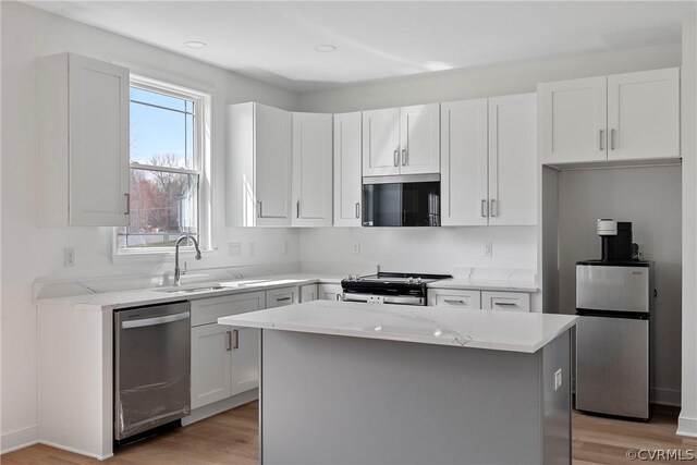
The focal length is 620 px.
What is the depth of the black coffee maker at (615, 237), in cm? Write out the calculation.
Edges: (611, 218), (611, 262)
Real span ~ 30.9 cm
Span in pixels = 262 - 218 = 44 px
Depth = focal length * real span / span in pixels = 620 * 30.9 / 44 = 435.4 cm
